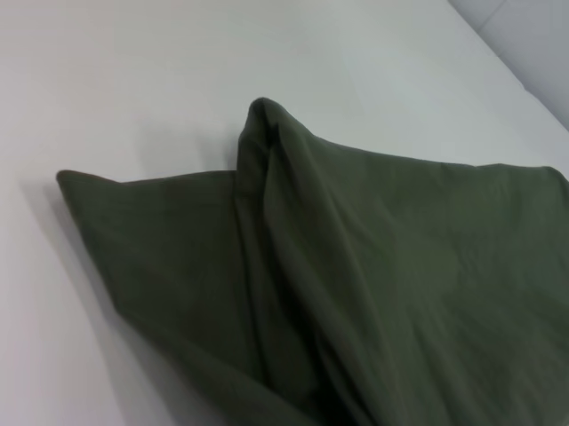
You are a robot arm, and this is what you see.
Operator: does the camera sit more than 400 mm from the spot at column 419, row 388
(Y/N)
Robot: N.
Operator: What is the direct line distance between the spot at column 419, row 388 and the spot at column 225, row 396, in millimeters?
Robot: 114 mm.
Operator: What distance is the spot at column 184, row 234 from the camera at, in millimeters?
Robot: 273 mm.
Operator: how much deeper in the frame is the spot at column 101, row 51 than the spot at column 55, row 259
Measure in millimeters.
Robot: 114 mm.
